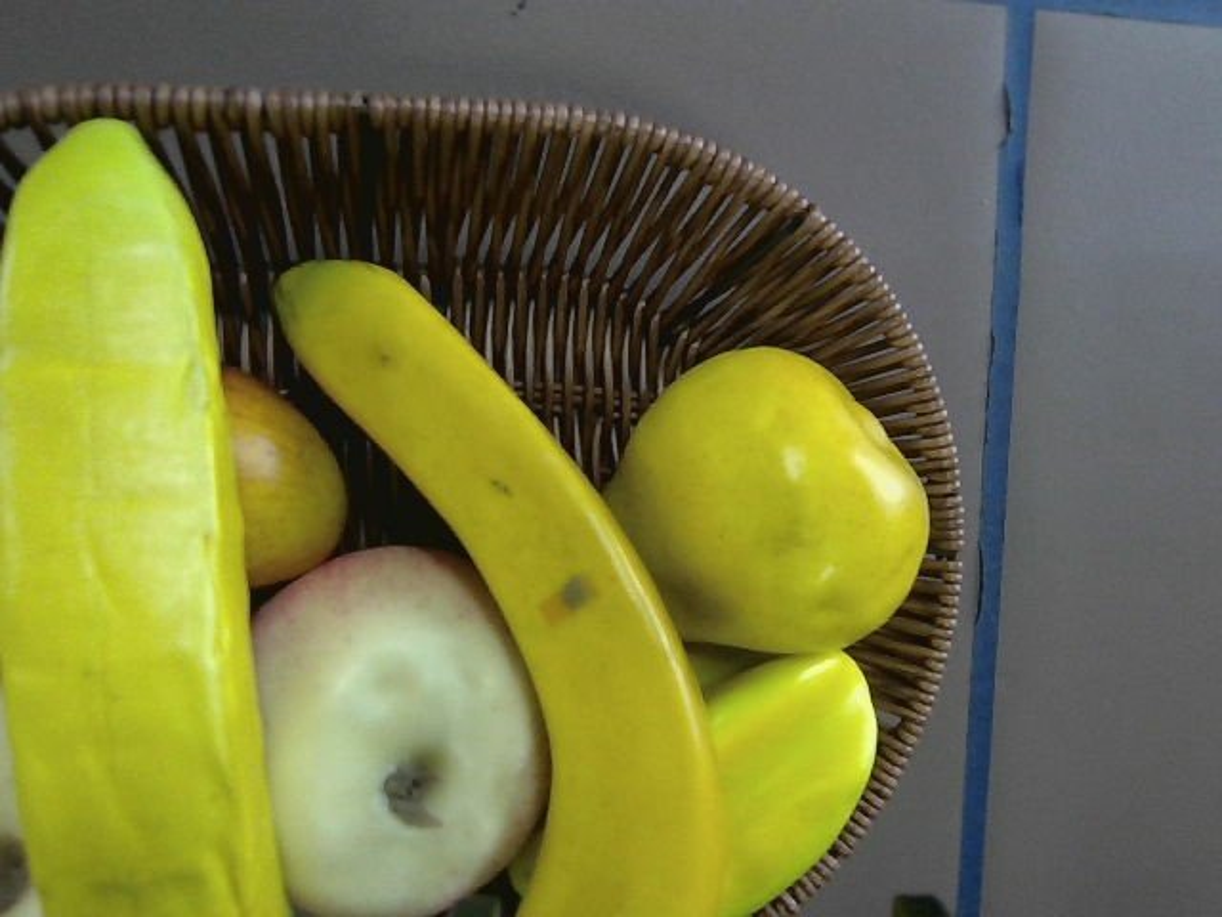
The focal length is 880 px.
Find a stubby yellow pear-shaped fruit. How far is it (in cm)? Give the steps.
Position in the image: (766, 497)
Opposite edges: (695, 368), (849, 645)
Size in the image = sqrt((849 - 695)^2 + (645 - 368)^2) = 317 px
Real size: about 7.5 cm
Distance from the camera = focal length * real size / size in the image = 880 * 7.5 / 317 = 20.8 cm
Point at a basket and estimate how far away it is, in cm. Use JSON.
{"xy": [604, 249], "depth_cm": 23.3}
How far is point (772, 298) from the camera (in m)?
0.237
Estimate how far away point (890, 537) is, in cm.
19.9
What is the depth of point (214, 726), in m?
0.139
